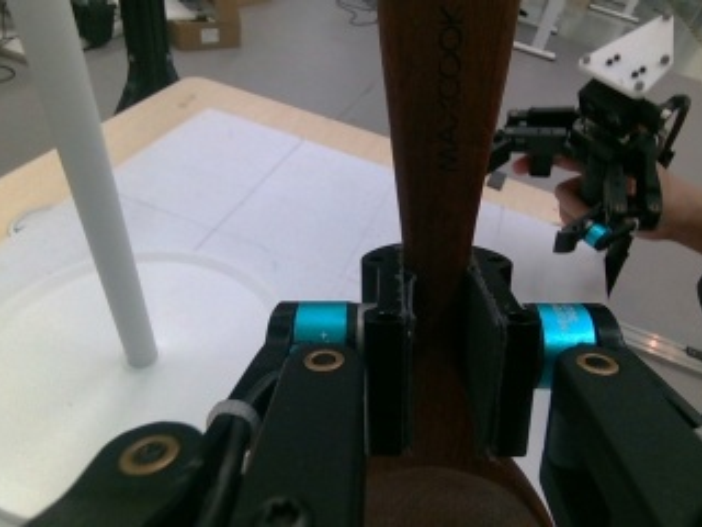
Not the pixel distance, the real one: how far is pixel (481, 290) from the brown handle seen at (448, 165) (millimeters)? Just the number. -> 23
